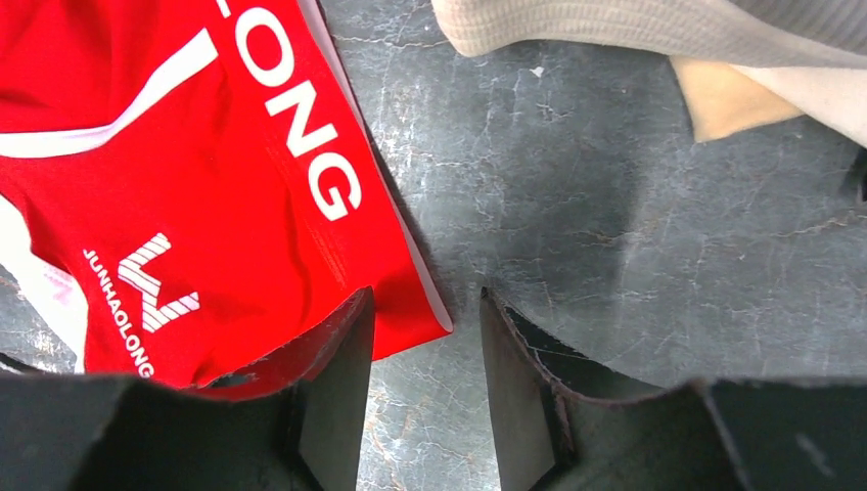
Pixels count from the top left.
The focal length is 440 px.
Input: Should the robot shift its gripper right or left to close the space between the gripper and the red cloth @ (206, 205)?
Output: Left
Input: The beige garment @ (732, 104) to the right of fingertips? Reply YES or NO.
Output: YES
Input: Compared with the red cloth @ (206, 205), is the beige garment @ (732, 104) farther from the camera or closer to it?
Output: Closer
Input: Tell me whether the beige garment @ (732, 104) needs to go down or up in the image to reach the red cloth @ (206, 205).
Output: Down
